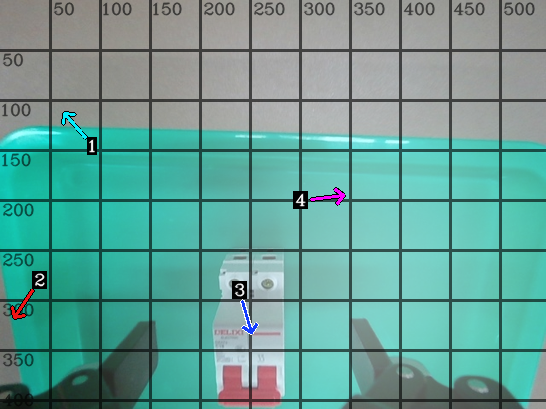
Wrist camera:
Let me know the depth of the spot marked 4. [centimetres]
21.1
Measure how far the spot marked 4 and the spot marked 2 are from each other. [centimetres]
22.2
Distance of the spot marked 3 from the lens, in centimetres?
16.2
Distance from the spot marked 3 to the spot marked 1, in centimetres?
17.4
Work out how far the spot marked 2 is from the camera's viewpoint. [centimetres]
20.7
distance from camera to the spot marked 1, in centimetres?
20.3
